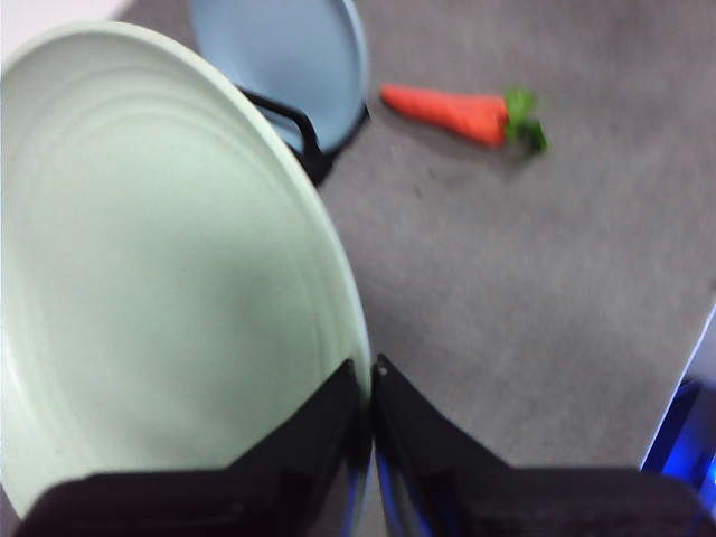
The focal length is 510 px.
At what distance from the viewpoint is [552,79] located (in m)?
0.49

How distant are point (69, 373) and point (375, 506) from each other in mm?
267

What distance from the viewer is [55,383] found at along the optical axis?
0.639 feet

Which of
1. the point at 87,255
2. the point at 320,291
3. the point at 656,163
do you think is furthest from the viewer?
the point at 656,163

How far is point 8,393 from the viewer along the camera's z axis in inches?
7.61

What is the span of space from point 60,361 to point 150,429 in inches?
1.79

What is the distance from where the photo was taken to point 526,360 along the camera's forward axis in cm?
39.8

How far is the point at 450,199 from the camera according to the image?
0.47 metres

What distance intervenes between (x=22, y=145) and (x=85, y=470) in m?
0.12

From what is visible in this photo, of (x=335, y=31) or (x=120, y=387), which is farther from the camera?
(x=335, y=31)

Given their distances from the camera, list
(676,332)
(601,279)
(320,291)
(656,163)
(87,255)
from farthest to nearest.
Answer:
(656,163)
(601,279)
(676,332)
(87,255)
(320,291)

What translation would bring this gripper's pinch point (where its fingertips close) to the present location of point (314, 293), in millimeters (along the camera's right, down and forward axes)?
(-14, -20, 3)

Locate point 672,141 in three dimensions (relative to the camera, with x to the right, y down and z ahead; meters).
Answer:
(0.264, -0.110, 0.440)

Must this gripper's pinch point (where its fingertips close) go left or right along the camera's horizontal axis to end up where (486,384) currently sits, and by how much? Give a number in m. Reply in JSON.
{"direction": "right", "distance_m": 0.094}

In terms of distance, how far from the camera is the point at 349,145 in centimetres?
52.2

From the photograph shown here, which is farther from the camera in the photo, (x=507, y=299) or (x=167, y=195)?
(x=507, y=299)

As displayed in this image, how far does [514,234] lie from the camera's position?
44.1 centimetres

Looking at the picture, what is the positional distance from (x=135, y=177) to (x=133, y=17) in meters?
0.69

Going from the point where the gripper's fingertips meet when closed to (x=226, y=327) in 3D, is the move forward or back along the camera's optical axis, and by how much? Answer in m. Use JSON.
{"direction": "forward", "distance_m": 0.025}

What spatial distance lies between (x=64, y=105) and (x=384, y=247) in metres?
0.33

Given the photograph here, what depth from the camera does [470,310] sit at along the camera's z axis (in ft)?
1.39

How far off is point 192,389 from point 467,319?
0.29 metres

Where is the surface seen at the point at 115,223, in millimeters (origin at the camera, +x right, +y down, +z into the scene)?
(-81, -15, 165)

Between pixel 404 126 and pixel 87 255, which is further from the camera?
pixel 404 126

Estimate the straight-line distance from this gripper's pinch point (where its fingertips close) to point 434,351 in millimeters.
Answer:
292

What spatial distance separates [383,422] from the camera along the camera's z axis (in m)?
0.10

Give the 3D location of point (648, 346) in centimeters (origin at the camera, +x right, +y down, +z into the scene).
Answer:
(21.1, 5.8, 38.2)
